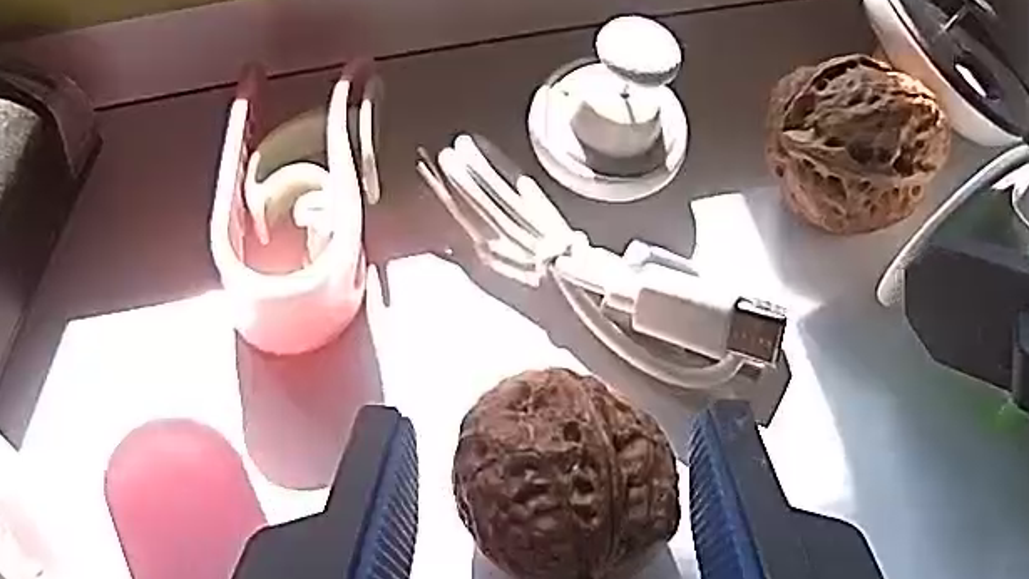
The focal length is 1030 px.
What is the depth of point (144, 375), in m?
0.143
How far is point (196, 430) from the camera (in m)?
0.114
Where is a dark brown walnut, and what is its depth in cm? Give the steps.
Location: (563, 469)
Opposite edges: (512, 375), (613, 577)
Size in pixels = √((613 - 512)² + (577 - 375)²) = 226 px
Real size ≈ 2.8 cm
Depth = focal length × real size / size in pixels = 1030 × 2.8 / 226 = 12.8 cm
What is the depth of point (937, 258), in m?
0.132
